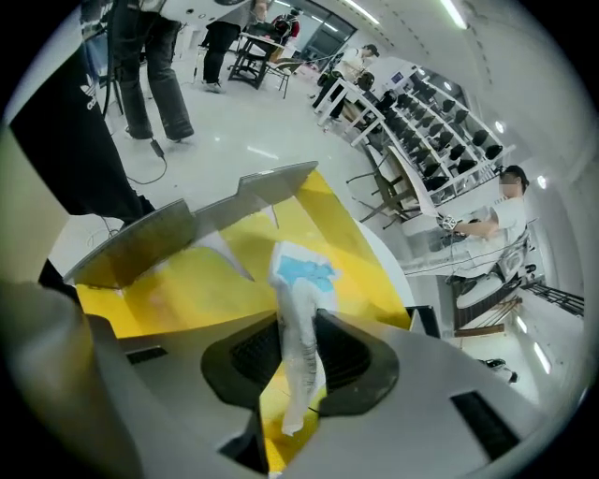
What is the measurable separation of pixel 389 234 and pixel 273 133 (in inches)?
74.55

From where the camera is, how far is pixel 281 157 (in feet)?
3.917

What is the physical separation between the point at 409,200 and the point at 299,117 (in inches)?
76.18

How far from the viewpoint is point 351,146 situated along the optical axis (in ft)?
7.163

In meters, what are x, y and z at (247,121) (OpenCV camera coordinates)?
(-0.534, -1.205, 1.152)

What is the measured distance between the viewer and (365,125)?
2809 mm

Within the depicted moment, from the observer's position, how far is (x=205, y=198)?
0.755 m

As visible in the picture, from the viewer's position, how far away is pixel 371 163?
7.769 ft

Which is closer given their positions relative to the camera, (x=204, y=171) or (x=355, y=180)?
(x=204, y=171)

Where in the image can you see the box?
(177,286)

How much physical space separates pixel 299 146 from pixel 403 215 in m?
2.047

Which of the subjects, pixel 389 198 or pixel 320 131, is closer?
pixel 389 198

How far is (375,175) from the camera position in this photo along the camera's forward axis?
1.365m

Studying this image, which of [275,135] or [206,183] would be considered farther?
[275,135]

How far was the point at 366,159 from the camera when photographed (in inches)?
91.02

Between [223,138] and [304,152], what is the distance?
0.825 m

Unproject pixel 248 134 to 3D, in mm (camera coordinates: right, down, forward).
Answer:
(-476, -971, 1095)

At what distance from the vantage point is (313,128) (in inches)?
68.10
